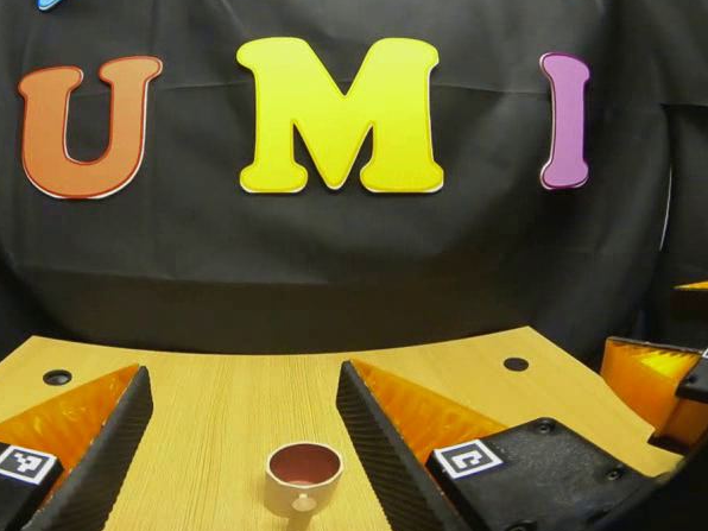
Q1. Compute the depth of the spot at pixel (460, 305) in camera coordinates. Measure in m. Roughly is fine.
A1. 0.69 m

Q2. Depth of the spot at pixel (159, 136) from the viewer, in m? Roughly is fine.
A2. 0.47 m

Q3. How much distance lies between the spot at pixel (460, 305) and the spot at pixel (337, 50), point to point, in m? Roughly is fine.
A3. 0.53 m

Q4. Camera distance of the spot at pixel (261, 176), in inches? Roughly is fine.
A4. 20 in

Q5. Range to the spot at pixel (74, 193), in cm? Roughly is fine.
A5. 46 cm

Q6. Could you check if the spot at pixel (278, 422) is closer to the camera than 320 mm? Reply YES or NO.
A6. NO

